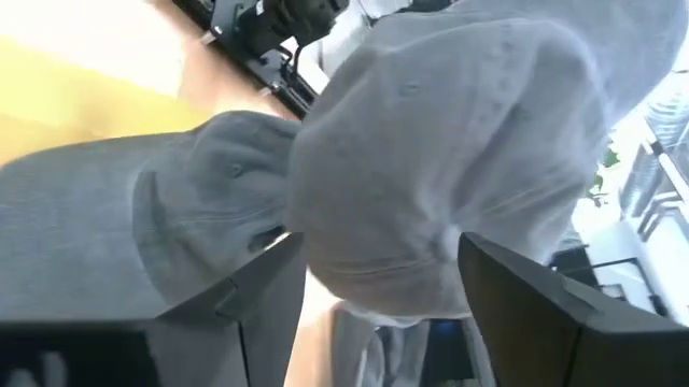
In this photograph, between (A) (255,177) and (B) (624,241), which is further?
(B) (624,241)

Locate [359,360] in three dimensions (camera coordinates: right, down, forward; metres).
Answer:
(0.020, 0.220, 0.459)

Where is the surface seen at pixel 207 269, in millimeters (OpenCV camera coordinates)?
(-83, 46, 211)

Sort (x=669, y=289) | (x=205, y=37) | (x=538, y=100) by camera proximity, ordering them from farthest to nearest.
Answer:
(x=669, y=289), (x=205, y=37), (x=538, y=100)

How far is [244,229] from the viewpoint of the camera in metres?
0.225

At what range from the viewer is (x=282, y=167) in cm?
25.0

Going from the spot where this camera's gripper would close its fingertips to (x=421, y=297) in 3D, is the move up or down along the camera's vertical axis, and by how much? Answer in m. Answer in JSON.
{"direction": "down", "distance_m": 0.028}

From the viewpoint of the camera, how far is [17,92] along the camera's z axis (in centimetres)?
24.0

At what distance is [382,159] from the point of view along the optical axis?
0.141 meters

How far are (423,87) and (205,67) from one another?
0.366 metres

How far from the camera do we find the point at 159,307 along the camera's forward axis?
226mm

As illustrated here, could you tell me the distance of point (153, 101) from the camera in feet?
1.110

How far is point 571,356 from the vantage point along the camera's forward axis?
2.31 inches

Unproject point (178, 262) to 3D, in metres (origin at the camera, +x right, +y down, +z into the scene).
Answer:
(-0.103, 0.043, 0.216)

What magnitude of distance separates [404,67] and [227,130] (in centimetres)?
14.5

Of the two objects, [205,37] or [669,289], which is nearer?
[205,37]

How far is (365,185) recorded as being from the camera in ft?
0.477

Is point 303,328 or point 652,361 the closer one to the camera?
point 652,361

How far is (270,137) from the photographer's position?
249 mm

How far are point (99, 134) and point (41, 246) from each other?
0.403 ft

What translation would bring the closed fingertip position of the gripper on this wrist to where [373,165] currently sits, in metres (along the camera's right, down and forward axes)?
(0.001, -0.030, 0.034)

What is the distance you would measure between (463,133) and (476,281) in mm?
66

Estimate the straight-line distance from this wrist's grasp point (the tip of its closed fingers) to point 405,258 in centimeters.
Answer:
4.6

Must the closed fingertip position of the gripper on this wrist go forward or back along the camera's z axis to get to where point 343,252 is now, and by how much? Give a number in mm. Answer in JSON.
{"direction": "forward", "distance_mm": 50}

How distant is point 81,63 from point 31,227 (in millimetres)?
163

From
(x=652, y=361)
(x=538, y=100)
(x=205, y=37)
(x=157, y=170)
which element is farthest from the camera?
(x=205, y=37)

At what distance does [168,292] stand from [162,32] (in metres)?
0.295
